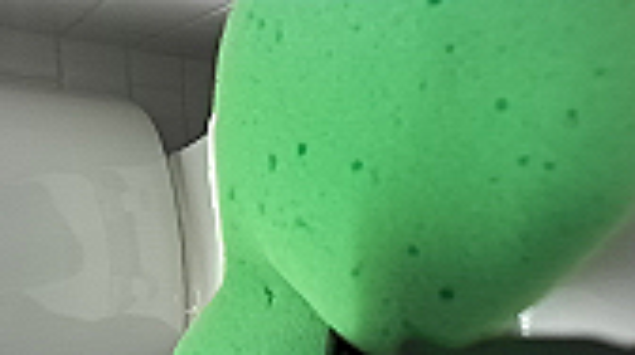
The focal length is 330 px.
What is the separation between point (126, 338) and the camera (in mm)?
310

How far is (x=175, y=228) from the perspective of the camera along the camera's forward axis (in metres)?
0.34

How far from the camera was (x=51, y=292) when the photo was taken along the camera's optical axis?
0.909ft

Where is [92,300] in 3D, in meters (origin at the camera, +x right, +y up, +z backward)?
(-0.195, -0.108, -0.296)

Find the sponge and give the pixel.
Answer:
(406, 171)

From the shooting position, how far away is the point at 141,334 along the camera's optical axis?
1.041ft

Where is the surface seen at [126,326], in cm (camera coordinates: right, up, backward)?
(-17.2, -13.8, -31.0)

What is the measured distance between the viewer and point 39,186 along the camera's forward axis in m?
0.28

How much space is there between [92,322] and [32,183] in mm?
134

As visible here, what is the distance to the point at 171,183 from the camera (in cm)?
34.1

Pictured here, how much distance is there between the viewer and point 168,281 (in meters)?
0.33

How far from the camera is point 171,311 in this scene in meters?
0.33
